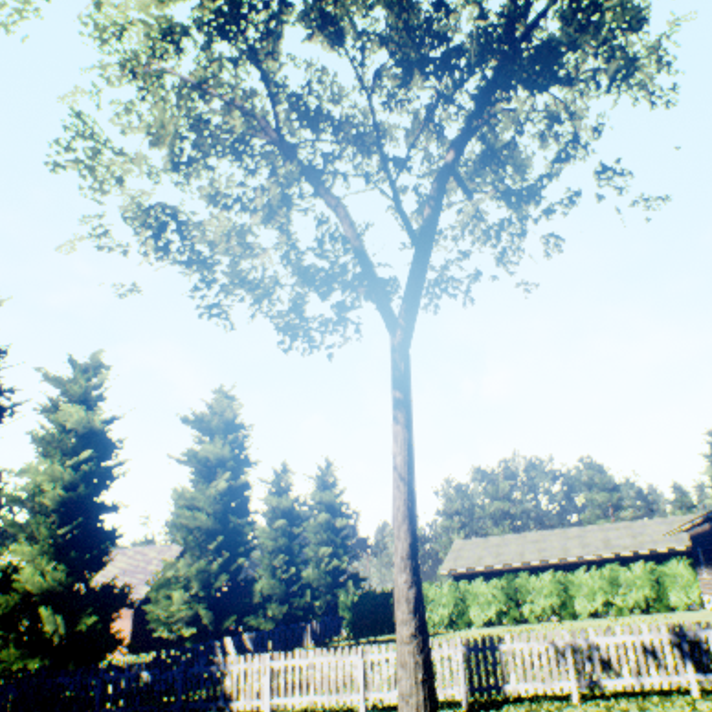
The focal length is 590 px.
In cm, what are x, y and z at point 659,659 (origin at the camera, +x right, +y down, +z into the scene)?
(659, 654, 1211)

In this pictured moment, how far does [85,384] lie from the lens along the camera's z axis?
24.3m

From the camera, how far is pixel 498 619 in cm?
3673

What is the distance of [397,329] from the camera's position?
1486 cm

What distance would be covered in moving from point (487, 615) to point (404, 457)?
29018 millimetres

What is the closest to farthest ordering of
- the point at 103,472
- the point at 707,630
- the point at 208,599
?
the point at 707,630, the point at 103,472, the point at 208,599

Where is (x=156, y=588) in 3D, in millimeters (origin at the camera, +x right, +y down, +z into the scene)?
(-9438, 11301, 30475)

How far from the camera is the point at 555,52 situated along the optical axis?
14.4 m

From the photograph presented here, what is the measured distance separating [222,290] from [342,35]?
24.3 ft

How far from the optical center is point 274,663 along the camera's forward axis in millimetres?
15233

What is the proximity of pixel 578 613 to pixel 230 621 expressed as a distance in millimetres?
22986

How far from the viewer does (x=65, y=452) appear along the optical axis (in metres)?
23.6

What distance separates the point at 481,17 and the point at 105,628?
24.2 meters

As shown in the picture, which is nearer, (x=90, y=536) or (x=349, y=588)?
(x=90, y=536)

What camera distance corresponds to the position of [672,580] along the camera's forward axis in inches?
1313

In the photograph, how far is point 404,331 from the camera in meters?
14.8

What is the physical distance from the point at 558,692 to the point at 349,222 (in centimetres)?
1230

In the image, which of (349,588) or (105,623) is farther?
(349,588)

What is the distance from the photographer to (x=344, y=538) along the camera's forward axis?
146ft

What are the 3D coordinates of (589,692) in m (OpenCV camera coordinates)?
(5.54, 7.86, 13.37)

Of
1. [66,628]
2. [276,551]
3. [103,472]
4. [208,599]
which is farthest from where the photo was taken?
[276,551]

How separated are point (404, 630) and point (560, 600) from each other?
27302mm

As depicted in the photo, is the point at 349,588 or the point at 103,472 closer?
the point at 103,472
